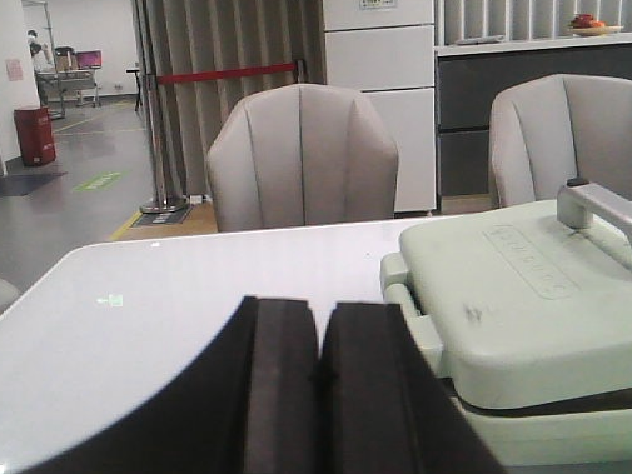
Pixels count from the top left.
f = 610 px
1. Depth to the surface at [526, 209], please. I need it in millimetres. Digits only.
560
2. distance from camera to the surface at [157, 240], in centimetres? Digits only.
93
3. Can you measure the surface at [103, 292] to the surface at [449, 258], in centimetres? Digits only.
45
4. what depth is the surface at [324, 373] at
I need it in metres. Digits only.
0.09
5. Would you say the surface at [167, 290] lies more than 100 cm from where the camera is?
no
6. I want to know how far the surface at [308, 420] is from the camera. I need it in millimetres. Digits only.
80
